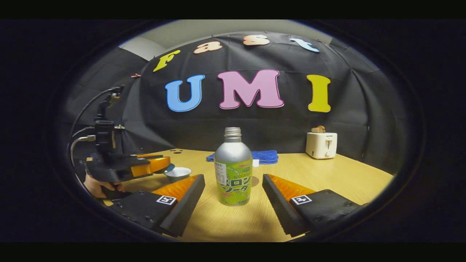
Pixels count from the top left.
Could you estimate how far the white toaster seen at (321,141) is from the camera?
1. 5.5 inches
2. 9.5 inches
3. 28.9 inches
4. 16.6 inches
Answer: 4
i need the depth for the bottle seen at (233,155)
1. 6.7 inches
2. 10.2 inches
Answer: 1
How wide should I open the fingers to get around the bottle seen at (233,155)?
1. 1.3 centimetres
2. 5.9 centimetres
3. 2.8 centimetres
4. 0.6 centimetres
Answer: 2
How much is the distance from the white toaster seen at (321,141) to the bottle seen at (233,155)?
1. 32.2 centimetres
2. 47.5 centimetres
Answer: 2
